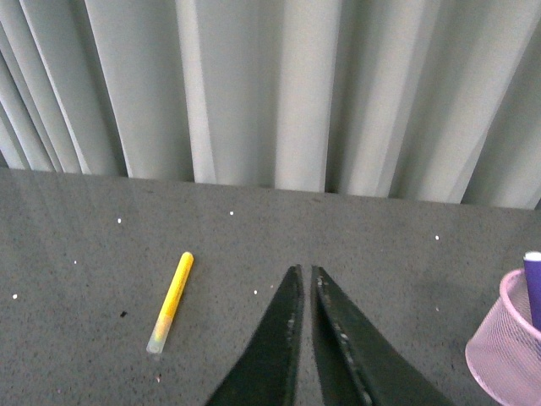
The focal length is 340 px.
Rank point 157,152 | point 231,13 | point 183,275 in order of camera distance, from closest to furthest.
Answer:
1. point 183,275
2. point 231,13
3. point 157,152

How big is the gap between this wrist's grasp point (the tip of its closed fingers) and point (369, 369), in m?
0.042

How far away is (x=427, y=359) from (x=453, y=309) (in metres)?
0.084

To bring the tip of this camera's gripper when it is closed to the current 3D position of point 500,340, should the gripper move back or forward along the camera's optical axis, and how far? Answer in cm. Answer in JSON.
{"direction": "forward", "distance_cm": 18.5}

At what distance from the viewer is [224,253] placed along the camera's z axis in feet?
1.480

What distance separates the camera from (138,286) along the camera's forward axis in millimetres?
398

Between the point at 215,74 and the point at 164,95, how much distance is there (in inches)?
4.22

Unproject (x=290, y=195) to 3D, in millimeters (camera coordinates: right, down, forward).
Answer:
(34, -21, 579)

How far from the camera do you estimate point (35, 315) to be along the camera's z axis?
0.359m

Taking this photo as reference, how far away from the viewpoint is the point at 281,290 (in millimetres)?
86

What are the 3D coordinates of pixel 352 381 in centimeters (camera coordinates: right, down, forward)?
(1.5, 3.2, 6.3)

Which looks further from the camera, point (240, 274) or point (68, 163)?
point (68, 163)

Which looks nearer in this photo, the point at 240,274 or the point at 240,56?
the point at 240,274

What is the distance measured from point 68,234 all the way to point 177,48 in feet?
1.029

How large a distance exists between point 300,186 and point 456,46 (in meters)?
0.305

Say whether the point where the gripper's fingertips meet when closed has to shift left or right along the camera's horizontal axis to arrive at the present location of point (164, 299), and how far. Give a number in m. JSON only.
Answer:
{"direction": "left", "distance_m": 0.129}

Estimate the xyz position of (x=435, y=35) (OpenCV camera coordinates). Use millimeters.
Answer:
(224, -234, 452)

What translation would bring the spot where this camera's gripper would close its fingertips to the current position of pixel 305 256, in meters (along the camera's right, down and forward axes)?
(0.038, 0.044, 0.352)

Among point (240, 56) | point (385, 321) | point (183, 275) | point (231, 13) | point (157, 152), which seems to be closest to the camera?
point (385, 321)

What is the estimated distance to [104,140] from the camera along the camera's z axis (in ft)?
1.958

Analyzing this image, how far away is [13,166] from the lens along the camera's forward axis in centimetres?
62.2

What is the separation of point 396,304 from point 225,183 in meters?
0.344

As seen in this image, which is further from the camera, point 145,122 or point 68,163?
point 68,163

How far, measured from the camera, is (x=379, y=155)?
1.775ft

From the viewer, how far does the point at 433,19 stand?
1.424 ft

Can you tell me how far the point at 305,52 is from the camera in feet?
1.492

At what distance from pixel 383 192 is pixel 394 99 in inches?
6.66
